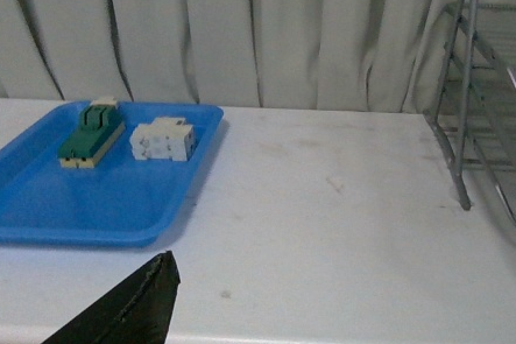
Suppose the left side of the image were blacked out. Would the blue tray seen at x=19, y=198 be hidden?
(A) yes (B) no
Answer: A
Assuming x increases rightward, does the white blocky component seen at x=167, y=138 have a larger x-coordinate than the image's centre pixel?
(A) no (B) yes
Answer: A
